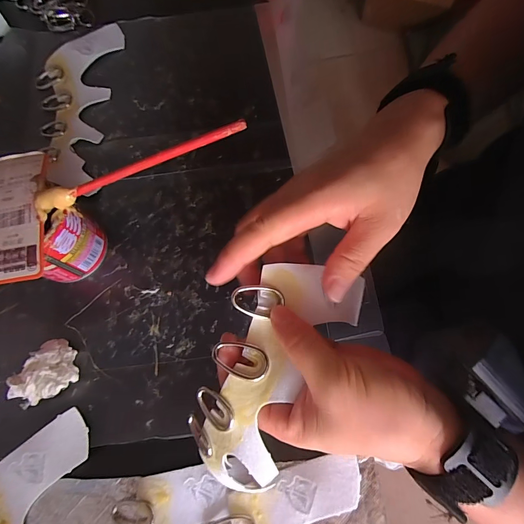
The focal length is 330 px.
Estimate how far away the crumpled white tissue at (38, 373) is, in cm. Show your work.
Edge pixels: (7, 398), (76, 350)
Physical span ≈ 6.5 cm
Span in the image = √((76 - 7)² + (398 - 350)²) = 84 px
Distance = focal length × physical span / span in the image = 330 × 6.5 / 84 = 25.5 cm
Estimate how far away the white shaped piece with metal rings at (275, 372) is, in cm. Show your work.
Edge pixels: (319, 266), (211, 475)
Physical span ≈ 14.5 cm
Span in the image = √((319 - 211)² + (475 - 266)²) = 235 px
Distance = focal length × physical span / span in the image = 330 × 14.5 / 235 = 20.4 cm
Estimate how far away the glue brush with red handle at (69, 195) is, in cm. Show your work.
Edge pixels: (37, 211), (241, 119)
Physical span ≈ 14.4 cm
Span in the image = √((241 - 37)² + (211 - 119)²) = 224 px
Distance = focal length × physical span / span in the image = 330 × 14.4 / 224 = 21.2 cm
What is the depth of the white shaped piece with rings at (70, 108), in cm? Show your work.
Edge pixels: (105, 25), (67, 186)
Physical span ≈ 17.1 cm
Span in the image = √((105 - 67)² + (186 - 25)²) = 165 px
Distance = focal length × physical span / span in the image = 330 × 17.1 / 165 = 34.2 cm
